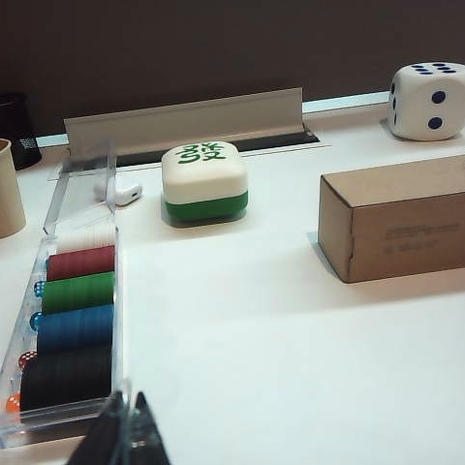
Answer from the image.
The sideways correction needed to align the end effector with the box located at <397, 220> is 0.17 m to the right.
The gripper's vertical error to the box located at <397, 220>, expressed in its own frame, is 0.07 m down.
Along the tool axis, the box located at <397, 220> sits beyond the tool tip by 0.22 m.
